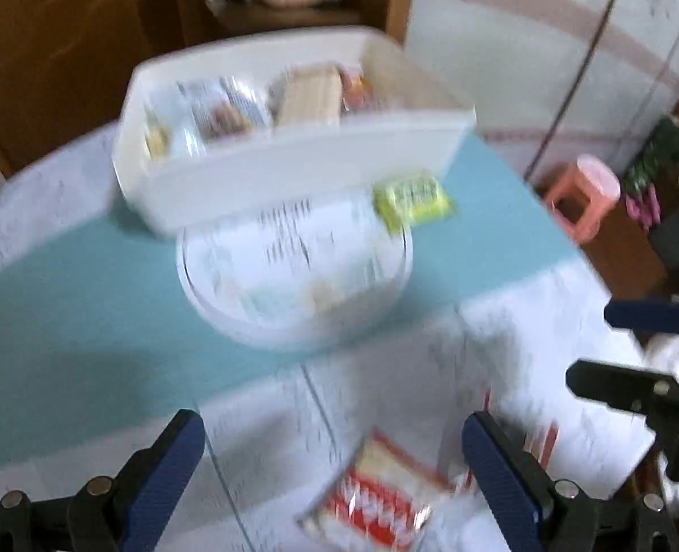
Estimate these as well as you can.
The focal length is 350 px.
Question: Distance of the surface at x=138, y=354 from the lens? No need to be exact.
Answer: Estimated at 230 mm.

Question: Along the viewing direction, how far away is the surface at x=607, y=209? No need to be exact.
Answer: About 1068 mm.

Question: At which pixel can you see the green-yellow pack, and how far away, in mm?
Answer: x=414, y=199, 309 mm

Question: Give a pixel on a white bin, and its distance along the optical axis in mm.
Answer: x=297, y=162, 268 mm

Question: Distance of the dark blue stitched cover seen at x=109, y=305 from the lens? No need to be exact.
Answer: I don't see any dark blue stitched cover in this image.

